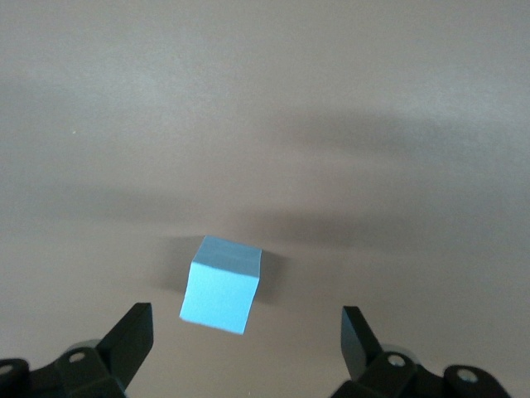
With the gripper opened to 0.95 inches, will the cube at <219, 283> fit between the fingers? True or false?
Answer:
false
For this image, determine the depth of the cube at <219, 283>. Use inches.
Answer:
Approximately 10.8 inches.
